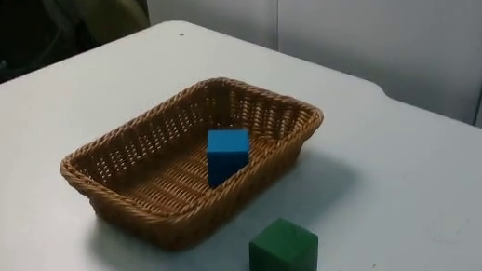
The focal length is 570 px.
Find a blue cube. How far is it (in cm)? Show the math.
Location: (226, 145)
Endpoints: (208, 159), (248, 157)
Size in the image = √((248 - 208)² + (159 - 157)²) = 40 px
Actual size ≈ 4.7 cm
Distance = focal length × actual size / size in the image = 570 × 4.7 / 40 = 67.0 cm
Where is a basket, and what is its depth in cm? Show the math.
Location: (141, 174)
Endpoints: (100, 216), (304, 103)
Size in the image = √((304 - 100)² + (216 - 103)²) = 233 px
Actual size ≈ 29.9 cm
Distance = focal length × actual size / size in the image = 570 × 29.9 / 233 = 73.1 cm
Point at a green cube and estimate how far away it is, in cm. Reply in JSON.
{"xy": [284, 250], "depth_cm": 54.2}
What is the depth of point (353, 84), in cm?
92.0
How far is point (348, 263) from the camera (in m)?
0.599
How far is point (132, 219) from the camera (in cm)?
58.1
